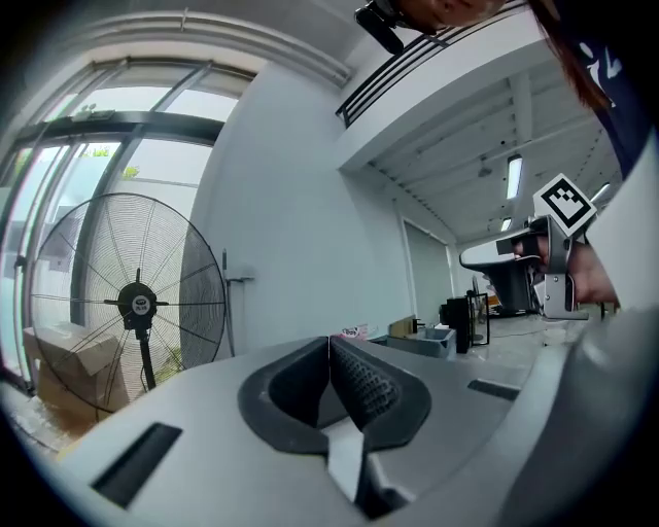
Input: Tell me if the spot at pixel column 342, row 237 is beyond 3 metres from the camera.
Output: No.
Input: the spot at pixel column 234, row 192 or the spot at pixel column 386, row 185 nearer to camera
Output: The spot at pixel column 234, row 192.
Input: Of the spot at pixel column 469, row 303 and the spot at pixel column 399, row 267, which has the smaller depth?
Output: The spot at pixel column 399, row 267.
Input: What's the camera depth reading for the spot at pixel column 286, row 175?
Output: About 1.22 metres.
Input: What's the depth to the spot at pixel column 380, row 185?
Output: About 2.16 metres.
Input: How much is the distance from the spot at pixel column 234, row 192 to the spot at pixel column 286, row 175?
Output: About 0.49 metres.
